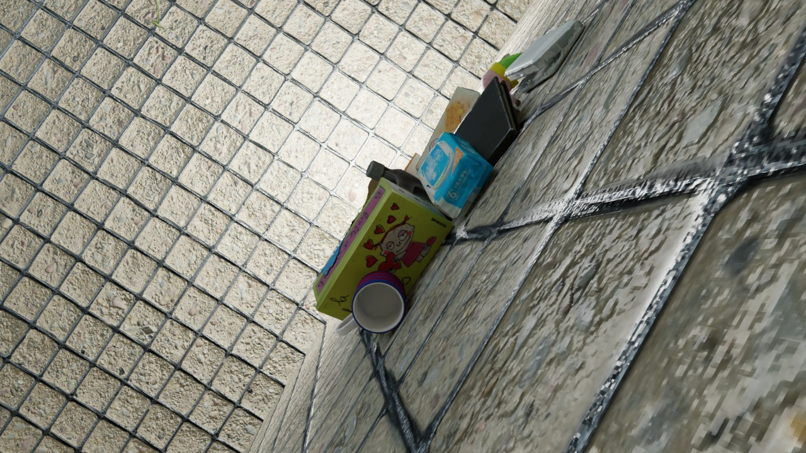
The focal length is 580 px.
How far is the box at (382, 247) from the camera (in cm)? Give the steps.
Edge pixels: (428, 203), (346, 330)
True size ≈ 23.6 cm
Size in pixels = √((428 - 346)² + (330 - 203)²) = 151 px
Depth = focal length · true size / size in pixels = 580 · 23.6 / 151 = 90.6 cm
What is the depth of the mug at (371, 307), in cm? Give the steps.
Edge pixels: (337, 333), (399, 278)
True size ≈ 11.8 cm
Size in pixels = √((399 - 337)² + (333 - 278)²) = 83 px
Depth = focal length · true size / size in pixels = 580 · 11.8 / 83 = 82.5 cm
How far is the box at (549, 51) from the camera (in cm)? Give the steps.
Edge pixels: (518, 89), (583, 27)
True size ≈ 14.6 cm
Size in pixels = √((583 - 518)² + (89 - 27)²) = 90 px
Depth = focal length · true size / size in pixels = 580 · 14.6 / 90 = 94.1 cm
